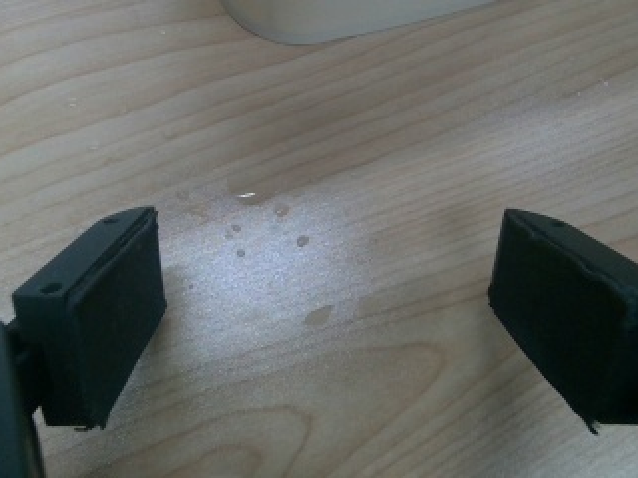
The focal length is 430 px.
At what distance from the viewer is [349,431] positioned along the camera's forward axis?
0.319 feet

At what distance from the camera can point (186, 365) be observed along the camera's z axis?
0.322 ft

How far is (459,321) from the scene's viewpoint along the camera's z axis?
11.1 centimetres

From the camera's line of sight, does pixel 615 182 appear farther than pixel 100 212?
Yes

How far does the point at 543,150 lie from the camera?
0.449 ft

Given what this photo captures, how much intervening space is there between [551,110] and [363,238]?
8.1 centimetres

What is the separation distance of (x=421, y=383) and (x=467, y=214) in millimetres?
49

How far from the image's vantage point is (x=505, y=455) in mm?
100

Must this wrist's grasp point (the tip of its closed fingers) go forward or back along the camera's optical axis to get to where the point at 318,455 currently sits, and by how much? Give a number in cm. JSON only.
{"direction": "back", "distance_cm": 1.8}

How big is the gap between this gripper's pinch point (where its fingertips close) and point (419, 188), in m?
0.034

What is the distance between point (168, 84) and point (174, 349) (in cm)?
7.9

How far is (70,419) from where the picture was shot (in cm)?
6.4

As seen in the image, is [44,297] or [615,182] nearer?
[44,297]

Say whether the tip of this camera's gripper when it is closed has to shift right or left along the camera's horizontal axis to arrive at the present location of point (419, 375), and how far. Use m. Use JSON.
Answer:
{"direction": "right", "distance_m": 0.019}

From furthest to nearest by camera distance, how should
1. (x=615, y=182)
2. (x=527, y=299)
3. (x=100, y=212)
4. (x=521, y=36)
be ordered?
(x=521, y=36), (x=615, y=182), (x=100, y=212), (x=527, y=299)

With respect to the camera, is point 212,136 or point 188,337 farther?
point 212,136

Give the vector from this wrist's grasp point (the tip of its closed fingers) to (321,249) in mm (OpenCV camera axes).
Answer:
(-5, -4, 1)

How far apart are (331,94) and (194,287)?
0.073 m

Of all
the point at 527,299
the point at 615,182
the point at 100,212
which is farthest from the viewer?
the point at 615,182

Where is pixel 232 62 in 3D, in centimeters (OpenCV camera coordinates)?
(-2.8, -5.6, 13.5)

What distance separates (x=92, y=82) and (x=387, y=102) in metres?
0.090

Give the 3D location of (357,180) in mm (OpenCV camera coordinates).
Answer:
(11, -17, 124)

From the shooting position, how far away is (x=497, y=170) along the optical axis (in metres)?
0.131

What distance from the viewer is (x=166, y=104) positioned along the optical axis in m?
0.126

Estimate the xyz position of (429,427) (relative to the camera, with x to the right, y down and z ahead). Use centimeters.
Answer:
(2.5, 4.3, 10.0)

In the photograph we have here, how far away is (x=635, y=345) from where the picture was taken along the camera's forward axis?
0.207 feet
